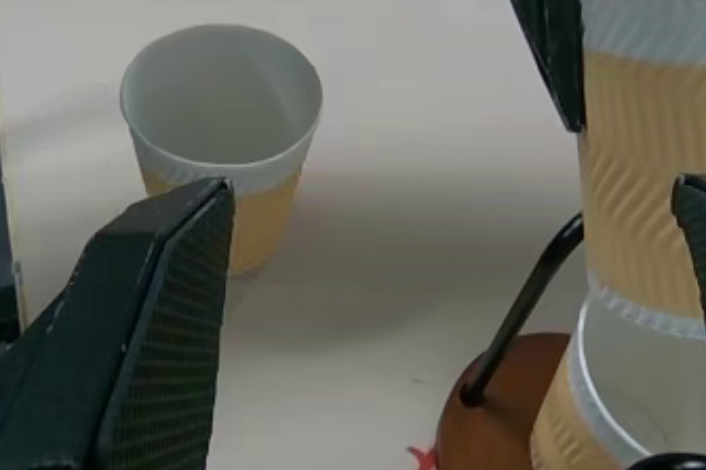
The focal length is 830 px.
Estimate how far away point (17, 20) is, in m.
0.43
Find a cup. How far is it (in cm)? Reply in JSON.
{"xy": [220, 100], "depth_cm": 33.5}
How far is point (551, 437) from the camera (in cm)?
28.1
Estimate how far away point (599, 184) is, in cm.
20.7
